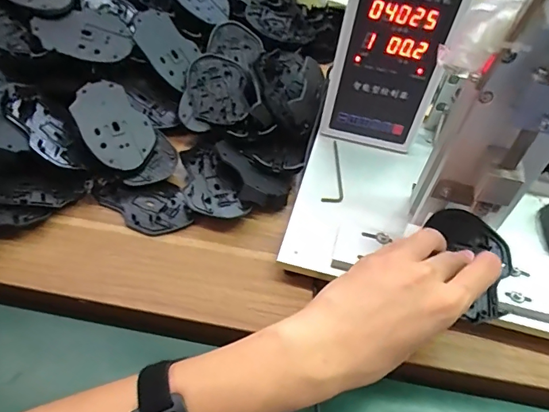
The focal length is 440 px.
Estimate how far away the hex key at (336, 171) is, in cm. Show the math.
Endpoints: (336, 141), (324, 202)
True span ≈ 6.9 cm
Span in the image = √((336 − 324)² + (202 − 141)²) = 62 px
Distance from the camera = focal length × true span / span in the image = 440 × 6.9 / 62 = 49.0 cm
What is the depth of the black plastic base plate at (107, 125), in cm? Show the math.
Endpoints: (81, 87), (142, 164)
True span ≈ 10.8 cm
Span in the image = √((142 − 81)² + (164 − 87)²) = 98 px
Distance from the camera = focal length × true span / span in the image = 440 × 10.8 / 98 = 48.5 cm
